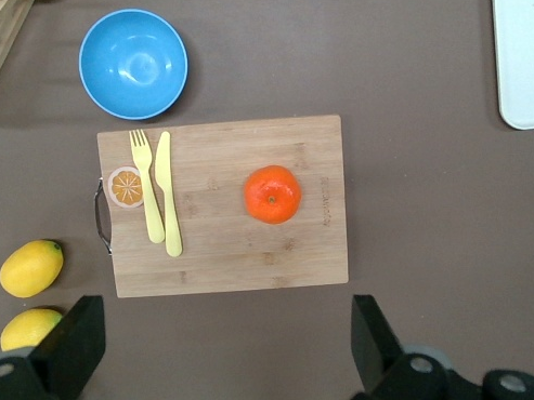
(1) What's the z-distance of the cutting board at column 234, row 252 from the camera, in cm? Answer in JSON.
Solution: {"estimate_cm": 58.3}
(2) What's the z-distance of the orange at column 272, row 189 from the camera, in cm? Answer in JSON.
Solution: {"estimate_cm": 51.2}
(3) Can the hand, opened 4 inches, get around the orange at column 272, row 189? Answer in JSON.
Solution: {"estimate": true}
